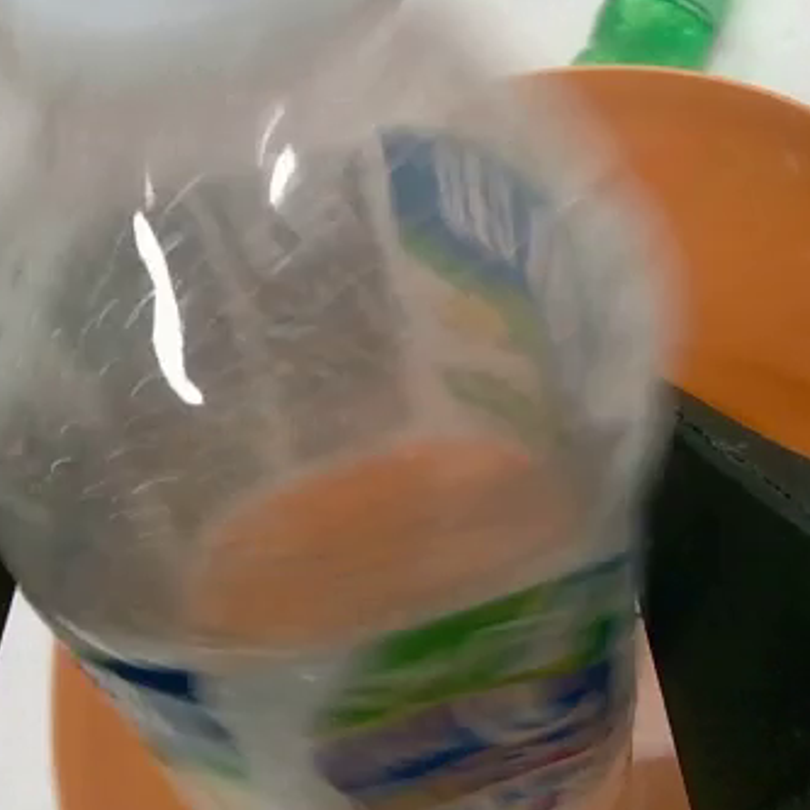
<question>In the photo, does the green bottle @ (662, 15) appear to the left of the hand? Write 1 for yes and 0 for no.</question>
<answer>0</answer>
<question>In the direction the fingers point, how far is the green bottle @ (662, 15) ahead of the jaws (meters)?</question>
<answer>Around 0.329 m</answer>
